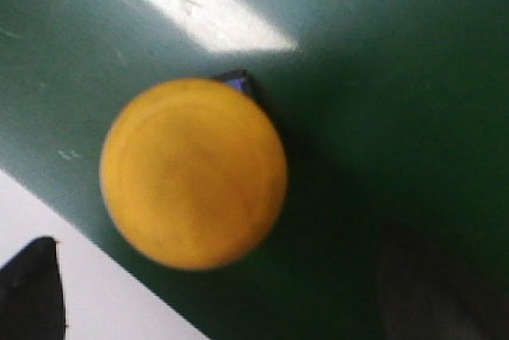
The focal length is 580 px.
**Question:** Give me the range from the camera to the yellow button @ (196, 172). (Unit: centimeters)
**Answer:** 11.9

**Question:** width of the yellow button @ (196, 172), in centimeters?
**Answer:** 4.0

